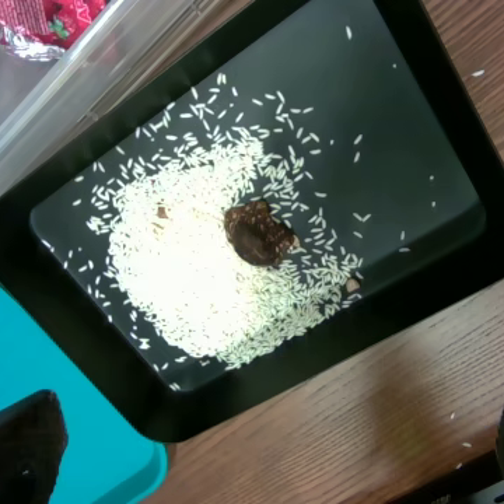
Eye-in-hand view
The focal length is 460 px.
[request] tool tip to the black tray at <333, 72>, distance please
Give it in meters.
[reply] 0.206
